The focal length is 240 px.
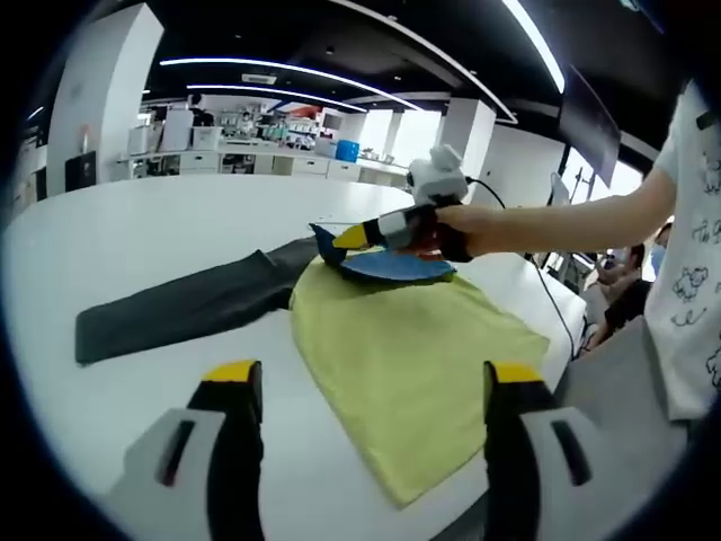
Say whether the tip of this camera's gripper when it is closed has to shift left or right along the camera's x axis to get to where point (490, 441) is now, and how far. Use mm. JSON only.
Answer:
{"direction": "right", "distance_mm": 48}

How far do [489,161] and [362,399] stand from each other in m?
5.833

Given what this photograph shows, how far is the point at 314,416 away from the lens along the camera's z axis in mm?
165

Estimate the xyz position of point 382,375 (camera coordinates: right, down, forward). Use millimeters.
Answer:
(12, 113, 220)

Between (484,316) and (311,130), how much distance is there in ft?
21.914

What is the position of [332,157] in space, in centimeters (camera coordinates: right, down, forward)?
(-47.3, -133.3, 274.4)

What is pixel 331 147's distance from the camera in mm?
2743

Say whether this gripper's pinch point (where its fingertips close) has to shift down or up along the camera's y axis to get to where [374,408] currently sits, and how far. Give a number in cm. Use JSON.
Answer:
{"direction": "down", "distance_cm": 8.0}

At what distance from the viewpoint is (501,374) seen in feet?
0.282

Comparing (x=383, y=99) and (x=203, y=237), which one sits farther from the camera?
(x=383, y=99)

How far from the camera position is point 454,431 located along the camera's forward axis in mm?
172

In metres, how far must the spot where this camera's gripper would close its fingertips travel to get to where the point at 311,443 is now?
0.102

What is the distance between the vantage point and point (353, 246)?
0.297 meters

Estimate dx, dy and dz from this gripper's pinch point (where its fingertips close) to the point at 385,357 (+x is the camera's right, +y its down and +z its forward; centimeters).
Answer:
(1.9, 5.2, 11.9)

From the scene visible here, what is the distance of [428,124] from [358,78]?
2208mm

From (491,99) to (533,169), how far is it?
1.709m

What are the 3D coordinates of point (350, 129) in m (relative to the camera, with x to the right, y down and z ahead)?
(-0.627, -4.274, 6.672)

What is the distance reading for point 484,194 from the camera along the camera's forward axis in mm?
4807

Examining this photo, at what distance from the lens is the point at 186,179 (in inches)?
26.86

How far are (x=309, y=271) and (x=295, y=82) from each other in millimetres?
7239

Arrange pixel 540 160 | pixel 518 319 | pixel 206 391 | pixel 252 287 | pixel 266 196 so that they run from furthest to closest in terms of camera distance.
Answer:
pixel 540 160
pixel 266 196
pixel 518 319
pixel 252 287
pixel 206 391

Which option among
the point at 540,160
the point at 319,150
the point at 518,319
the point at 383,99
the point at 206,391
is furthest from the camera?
the point at 383,99

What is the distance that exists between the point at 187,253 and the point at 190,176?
722 mm

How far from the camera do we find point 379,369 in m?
0.227

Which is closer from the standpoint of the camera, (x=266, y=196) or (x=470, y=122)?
(x=266, y=196)

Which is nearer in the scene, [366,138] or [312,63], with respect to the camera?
[312,63]

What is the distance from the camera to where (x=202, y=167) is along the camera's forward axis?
1674mm
